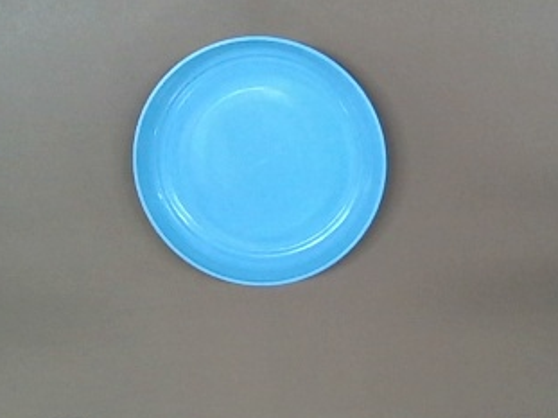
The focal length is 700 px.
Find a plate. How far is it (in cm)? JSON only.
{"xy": [261, 160], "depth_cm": 56.6}
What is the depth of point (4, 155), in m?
0.572
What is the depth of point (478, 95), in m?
0.556
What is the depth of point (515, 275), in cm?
58.6
